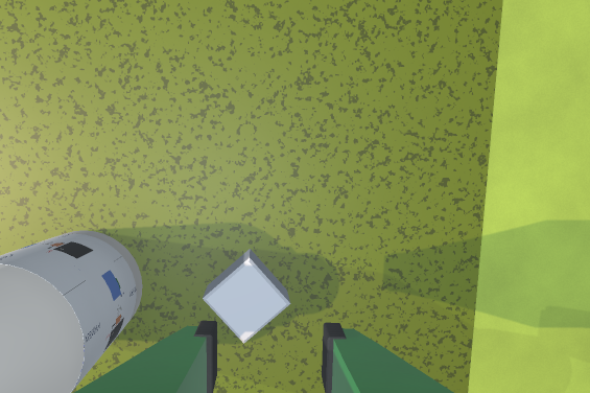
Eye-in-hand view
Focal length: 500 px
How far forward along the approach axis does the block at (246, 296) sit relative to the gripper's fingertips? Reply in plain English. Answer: The block at (246, 296) is 3.3 in ahead.
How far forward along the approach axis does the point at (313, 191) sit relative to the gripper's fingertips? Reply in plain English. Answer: The point at (313, 191) is 4.7 in ahead.
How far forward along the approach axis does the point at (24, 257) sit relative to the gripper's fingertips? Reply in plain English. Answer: The point at (24, 257) is 1.2 in ahead.
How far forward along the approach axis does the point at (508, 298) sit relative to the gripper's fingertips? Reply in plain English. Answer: The point at (508, 298) is 4.8 in ahead.
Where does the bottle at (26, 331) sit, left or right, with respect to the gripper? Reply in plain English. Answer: I'd say left.
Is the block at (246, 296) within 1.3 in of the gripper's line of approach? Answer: yes
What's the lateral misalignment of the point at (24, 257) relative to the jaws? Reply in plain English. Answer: Something like 3.8 in to the left.
